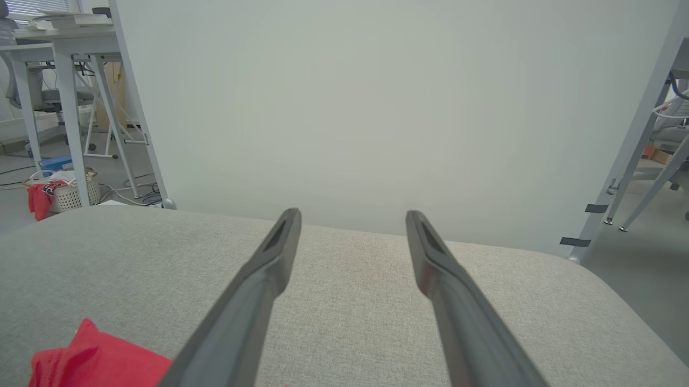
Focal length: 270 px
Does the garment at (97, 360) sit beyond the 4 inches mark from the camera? yep
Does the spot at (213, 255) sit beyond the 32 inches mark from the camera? nope
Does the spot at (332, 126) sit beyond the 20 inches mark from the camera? yep
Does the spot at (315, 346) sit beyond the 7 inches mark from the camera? yep
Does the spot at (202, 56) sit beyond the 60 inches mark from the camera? nope
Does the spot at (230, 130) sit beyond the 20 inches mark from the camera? yep
